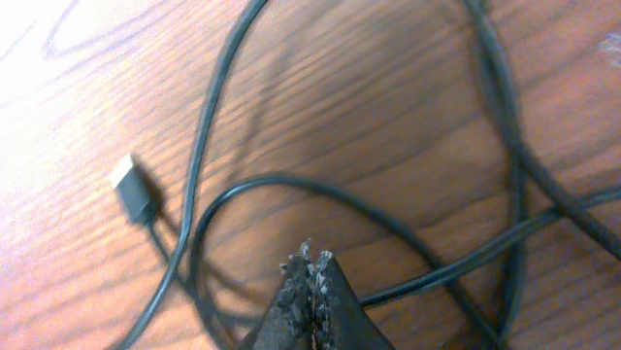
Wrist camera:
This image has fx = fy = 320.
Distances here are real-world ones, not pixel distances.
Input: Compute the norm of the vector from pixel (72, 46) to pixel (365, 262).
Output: 25.6 centimeters.
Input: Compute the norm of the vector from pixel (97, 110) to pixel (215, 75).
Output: 8.8 centimeters.
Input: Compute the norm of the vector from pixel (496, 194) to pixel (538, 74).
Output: 5.0 centimeters.
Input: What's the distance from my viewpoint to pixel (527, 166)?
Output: 11.0 centimeters.
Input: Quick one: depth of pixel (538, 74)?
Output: 11.8 centimeters.
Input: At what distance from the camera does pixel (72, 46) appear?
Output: 22.8 centimeters.
